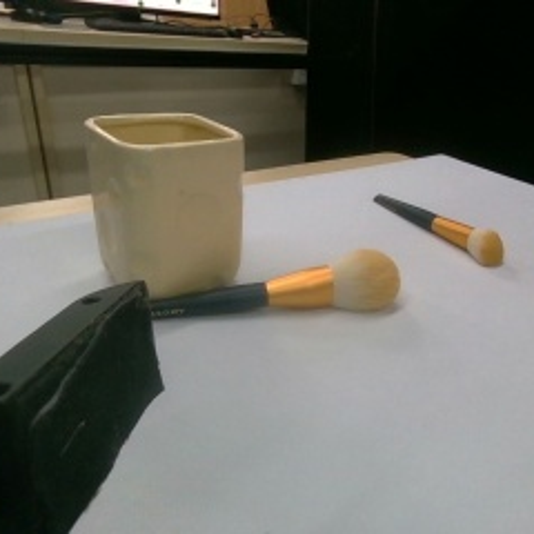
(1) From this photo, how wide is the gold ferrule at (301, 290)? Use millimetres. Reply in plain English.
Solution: Looks like 24 mm.
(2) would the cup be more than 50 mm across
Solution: yes
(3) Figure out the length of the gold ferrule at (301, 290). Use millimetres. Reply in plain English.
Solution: Looks like 44 mm.
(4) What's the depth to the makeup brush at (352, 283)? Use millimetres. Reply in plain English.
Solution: Depth: 330 mm.
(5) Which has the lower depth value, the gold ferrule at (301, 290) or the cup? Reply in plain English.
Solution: The cup, it seems.
